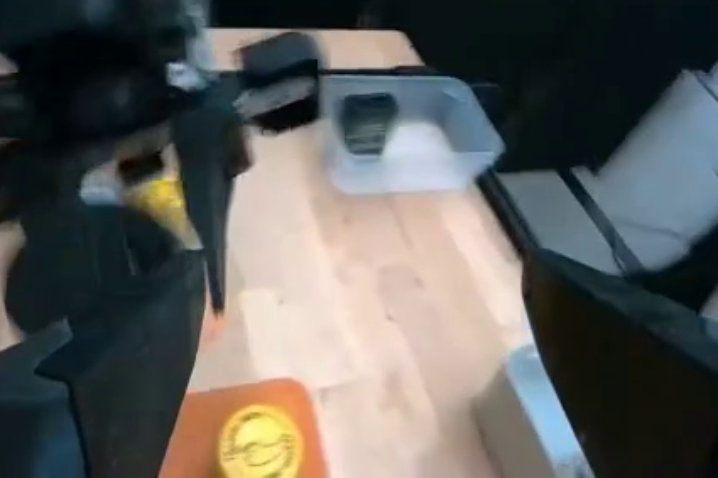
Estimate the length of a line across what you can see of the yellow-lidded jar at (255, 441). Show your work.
True size ≈ 4.6 cm
Opposite edges: (218, 441), (301, 441)
Size in the image = 301 - 218 = 83 px
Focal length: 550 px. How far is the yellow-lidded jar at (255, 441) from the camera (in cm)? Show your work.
Depth = focal length · true size / size in the image = 550 · 4.6 / 83 = 30.5 cm
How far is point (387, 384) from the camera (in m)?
0.46
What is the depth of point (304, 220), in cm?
55.4
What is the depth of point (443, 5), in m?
1.32
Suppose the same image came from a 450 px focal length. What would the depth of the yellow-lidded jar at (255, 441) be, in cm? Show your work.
Depth = focal length · true size / size in the image = 450 · 4.6 / 83 = 24.9 cm
